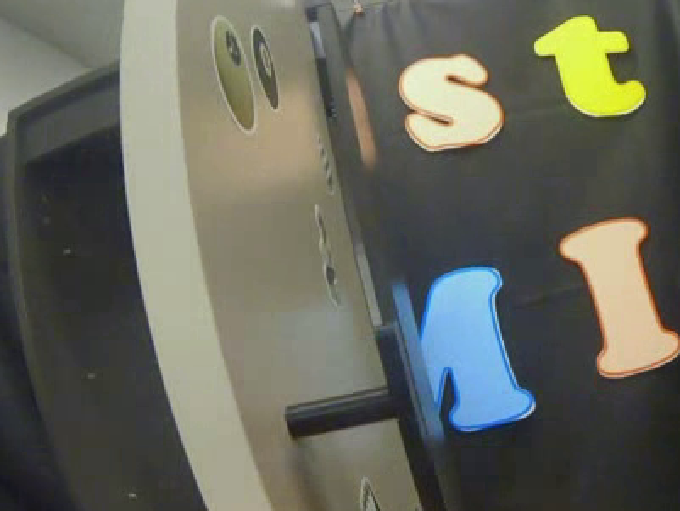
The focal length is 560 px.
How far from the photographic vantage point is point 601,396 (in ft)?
2.739

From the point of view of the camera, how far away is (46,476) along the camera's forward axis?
2.635 ft

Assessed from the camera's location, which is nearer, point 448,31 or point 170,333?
point 170,333

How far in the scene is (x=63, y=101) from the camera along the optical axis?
49.0cm

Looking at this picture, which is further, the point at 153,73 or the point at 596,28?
the point at 596,28

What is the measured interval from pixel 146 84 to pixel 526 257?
0.867 m

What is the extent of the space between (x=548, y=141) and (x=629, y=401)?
1.879ft

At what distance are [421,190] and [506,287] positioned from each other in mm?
242

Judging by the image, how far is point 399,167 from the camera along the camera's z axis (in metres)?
0.948

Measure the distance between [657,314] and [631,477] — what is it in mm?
348

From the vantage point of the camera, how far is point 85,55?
2366 mm

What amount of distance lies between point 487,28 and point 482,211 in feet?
1.564

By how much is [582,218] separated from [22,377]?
3.556 feet

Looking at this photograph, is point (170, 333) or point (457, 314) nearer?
point (170, 333)

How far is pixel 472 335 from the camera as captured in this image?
875 millimetres

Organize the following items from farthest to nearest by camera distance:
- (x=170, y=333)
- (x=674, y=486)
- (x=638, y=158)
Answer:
(x=638, y=158)
(x=674, y=486)
(x=170, y=333)

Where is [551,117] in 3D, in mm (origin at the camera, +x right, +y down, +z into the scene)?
(393, -317, 970)

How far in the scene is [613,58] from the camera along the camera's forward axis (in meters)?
0.993

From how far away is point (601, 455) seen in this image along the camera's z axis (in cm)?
80.9

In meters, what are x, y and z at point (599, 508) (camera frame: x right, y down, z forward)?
(0.451, 0.508, 0.785)

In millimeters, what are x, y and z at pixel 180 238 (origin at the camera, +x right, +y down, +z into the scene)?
(-35, -5, 116)

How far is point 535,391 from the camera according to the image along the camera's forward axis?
33.45 inches

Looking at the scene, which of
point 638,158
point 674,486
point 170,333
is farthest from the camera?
point 638,158
